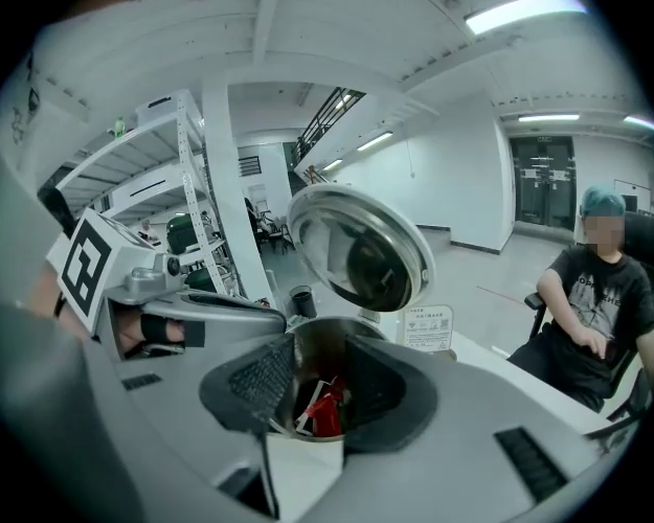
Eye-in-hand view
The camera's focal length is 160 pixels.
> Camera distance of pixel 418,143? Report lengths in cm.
Its depth is about 273.9 cm.
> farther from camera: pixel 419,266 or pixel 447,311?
pixel 447,311
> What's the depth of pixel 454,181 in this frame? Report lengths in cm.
That's 241.5 cm.
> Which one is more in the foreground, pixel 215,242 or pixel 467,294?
Pixel 215,242, I think.
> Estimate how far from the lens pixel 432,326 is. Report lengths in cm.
About 30.6 cm.
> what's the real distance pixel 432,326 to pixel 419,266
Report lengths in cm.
roughly 32.6 cm
